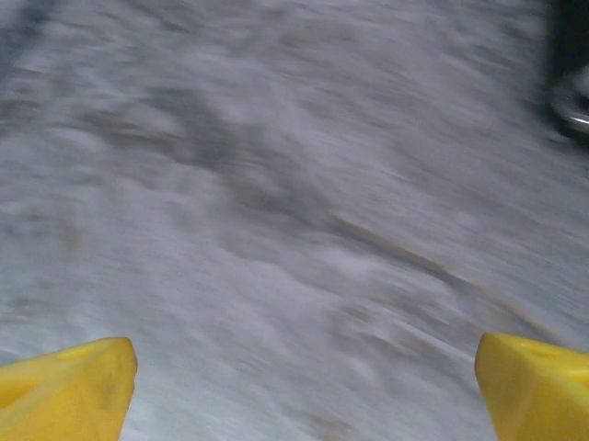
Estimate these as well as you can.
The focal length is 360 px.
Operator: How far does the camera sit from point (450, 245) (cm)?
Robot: Somewhere near 23.0 cm.
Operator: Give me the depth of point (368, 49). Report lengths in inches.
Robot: Roughly 10.9 in from the viewpoint.
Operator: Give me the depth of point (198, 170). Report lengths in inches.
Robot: 10.0 in or so.
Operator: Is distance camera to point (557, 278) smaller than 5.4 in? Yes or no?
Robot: No
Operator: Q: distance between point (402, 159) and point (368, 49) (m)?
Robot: Looks like 0.096 m.
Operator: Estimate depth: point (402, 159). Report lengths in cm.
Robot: 24.9 cm or so.
